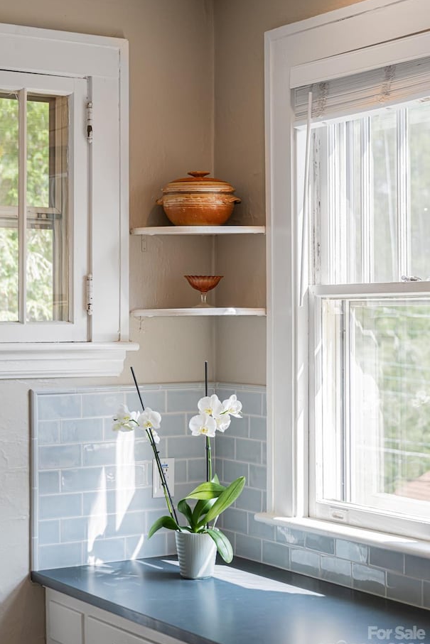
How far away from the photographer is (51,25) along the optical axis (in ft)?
9.43

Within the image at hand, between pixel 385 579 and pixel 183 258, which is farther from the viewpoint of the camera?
pixel 183 258

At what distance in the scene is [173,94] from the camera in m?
3.13

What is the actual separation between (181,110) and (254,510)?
1457 millimetres

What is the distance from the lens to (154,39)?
3.08 metres

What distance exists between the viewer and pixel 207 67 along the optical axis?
3.21 metres

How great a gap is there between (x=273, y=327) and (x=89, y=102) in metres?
0.98

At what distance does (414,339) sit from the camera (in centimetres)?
251

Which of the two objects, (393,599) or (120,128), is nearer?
(393,599)

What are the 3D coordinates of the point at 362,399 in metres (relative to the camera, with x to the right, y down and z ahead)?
(0.46, 0.24, 2.67)

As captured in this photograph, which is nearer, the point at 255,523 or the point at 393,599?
the point at 393,599

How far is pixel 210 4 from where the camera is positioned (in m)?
3.21

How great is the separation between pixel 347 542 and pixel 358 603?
0.21 meters

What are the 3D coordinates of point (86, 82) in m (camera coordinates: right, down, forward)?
(-0.43, -0.81, 2.93)

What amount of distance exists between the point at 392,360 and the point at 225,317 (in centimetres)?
78

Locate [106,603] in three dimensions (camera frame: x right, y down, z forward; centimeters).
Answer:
(-31, 82, 251)

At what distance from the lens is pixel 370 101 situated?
252 cm

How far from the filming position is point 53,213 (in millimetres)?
2896

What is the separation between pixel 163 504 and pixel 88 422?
42 centimetres

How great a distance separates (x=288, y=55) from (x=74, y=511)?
1.67 metres

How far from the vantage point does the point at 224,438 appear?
315cm
